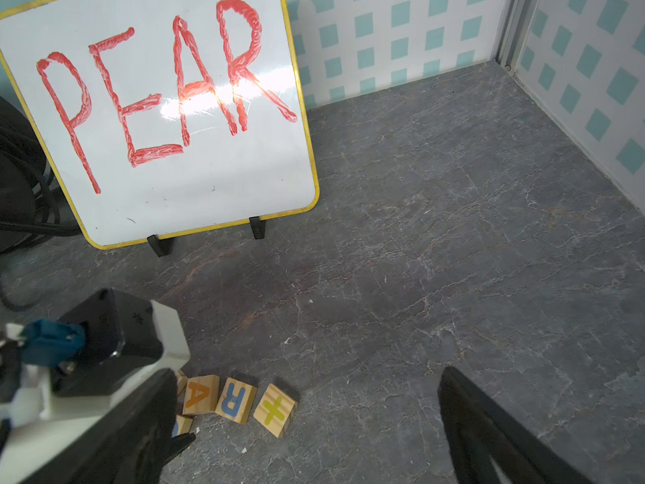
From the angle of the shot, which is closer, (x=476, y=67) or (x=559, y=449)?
(x=559, y=449)

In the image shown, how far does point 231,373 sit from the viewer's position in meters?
0.290

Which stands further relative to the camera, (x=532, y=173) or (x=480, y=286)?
(x=532, y=173)

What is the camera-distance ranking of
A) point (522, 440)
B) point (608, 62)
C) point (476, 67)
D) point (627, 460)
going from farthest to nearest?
point (476, 67) > point (608, 62) > point (627, 460) > point (522, 440)

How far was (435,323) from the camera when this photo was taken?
11.03 inches

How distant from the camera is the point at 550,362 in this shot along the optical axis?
248 mm

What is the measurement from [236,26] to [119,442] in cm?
35.4

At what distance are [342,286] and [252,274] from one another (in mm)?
117

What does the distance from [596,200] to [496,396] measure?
0.240 meters

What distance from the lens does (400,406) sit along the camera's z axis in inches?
9.79

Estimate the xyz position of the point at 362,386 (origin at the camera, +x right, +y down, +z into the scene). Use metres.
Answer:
(0.037, 0.127, 0.262)

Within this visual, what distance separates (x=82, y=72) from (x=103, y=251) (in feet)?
0.807

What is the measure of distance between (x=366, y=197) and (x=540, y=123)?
26.2cm

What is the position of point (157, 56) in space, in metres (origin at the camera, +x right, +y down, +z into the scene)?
(-0.193, -0.201, 0.301)

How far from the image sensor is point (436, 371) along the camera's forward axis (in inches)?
10.16

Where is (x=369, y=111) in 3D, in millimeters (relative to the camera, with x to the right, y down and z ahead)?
(81, -215, 480)

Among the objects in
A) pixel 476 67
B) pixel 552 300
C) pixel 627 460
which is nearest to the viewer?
pixel 627 460

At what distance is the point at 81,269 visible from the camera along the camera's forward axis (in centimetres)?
41.3

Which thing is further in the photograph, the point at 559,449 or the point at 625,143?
the point at 625,143

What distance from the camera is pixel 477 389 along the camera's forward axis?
0.085 metres

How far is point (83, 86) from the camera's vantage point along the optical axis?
31.3cm

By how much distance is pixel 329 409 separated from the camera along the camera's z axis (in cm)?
25.7
